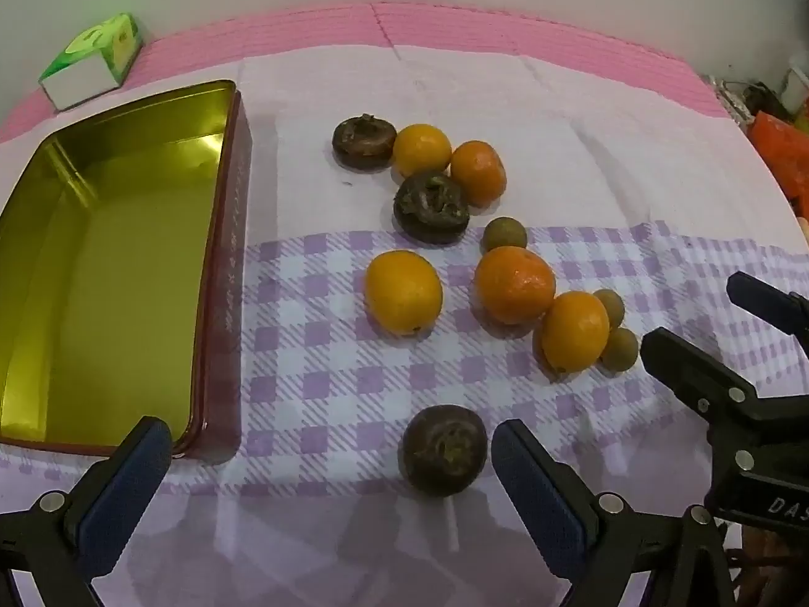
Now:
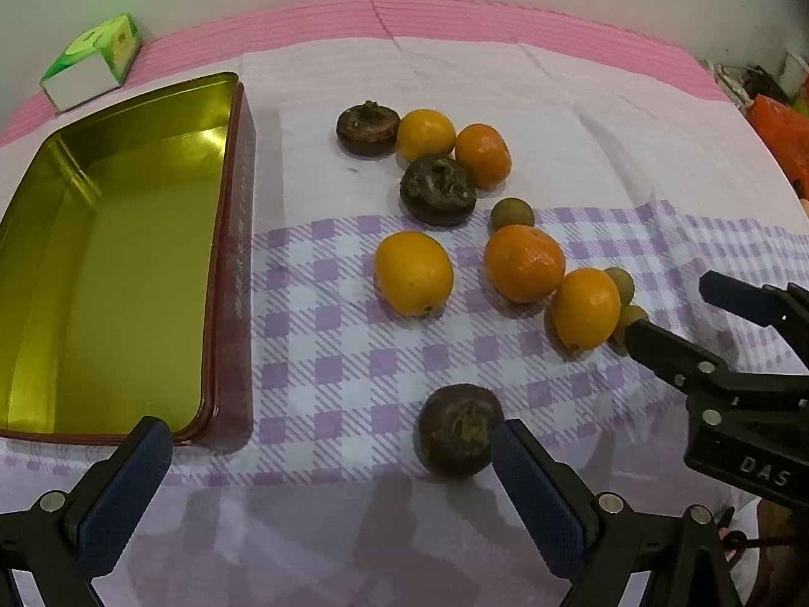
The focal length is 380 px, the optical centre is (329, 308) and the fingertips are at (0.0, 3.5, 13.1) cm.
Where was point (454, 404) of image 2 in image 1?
[439, 424]
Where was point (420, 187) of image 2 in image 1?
[414, 204]
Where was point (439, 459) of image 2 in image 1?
[422, 478]
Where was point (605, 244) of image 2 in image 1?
[598, 264]
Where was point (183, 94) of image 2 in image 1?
[181, 100]
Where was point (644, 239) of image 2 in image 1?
[637, 260]
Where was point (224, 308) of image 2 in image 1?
[215, 321]
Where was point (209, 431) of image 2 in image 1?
[198, 443]
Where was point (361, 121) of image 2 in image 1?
[357, 134]
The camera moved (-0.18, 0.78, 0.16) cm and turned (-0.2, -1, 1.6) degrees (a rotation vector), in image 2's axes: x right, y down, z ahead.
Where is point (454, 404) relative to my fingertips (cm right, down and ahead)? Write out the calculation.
In image 1: (439, 424)
Lens distortion: too large to triangulate
Depth by eye ≈ 15.2 cm
Right of the camera ≈ 5.3 cm
Down from the camera ≈ 4.0 cm
Offset = (right, down, depth) - fingertips = (5.3, 4.0, 15.2) - (0.0, 3.5, 13.1) = (5.3, 0.5, 2.1) cm
Between the fingers? no
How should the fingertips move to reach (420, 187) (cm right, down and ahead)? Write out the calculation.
In image 1: (414, 204)
Lens distortion: too large to triangulate
Depth by eye ≈ 20.4 cm
Right of the camera ≈ 5.2 cm
Down from the camera ≈ -6.9 cm
Offset = (right, down, depth) - fingertips = (5.2, -6.9, 20.4) - (0.0, 3.5, 13.1) = (5.2, -10.4, 7.3) cm
Between the fingers? no
